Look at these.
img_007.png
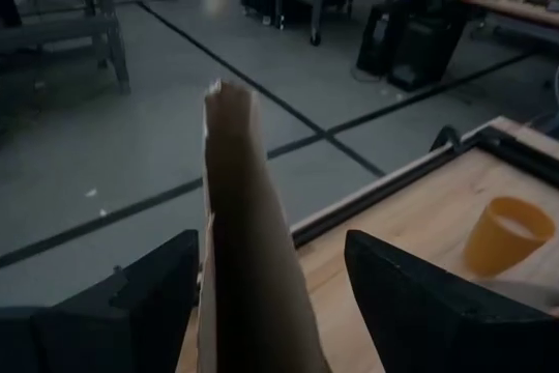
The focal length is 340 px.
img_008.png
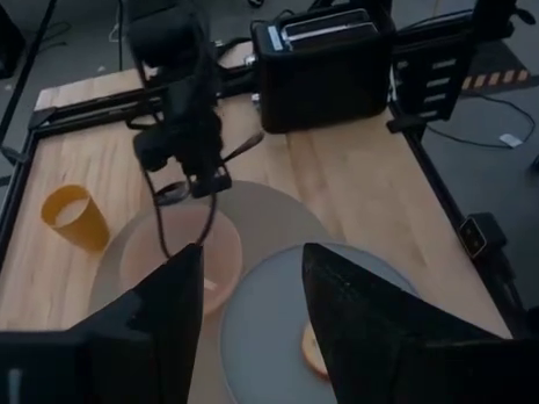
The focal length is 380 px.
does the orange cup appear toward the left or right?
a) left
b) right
a)
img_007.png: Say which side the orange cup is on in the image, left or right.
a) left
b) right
b)
